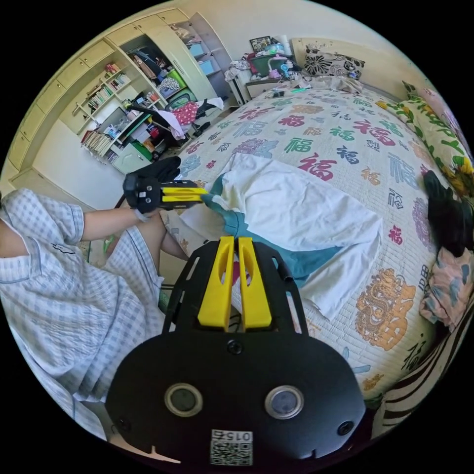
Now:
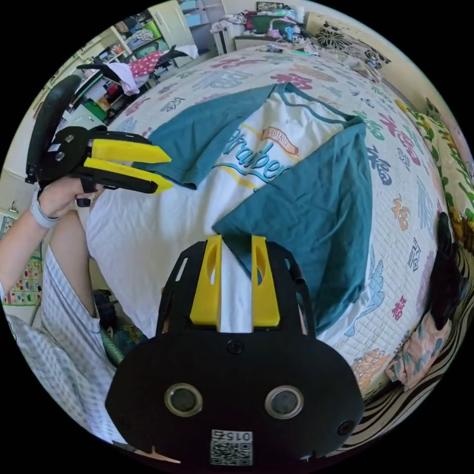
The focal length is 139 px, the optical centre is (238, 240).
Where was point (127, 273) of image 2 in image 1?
[205, 229]
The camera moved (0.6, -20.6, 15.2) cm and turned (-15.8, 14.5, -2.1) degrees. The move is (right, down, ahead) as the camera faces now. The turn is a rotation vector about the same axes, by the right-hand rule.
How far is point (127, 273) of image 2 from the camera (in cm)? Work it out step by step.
In image 1: (205, 229)
Lens distortion: too large to triangulate
Depth ≈ 20.3 cm
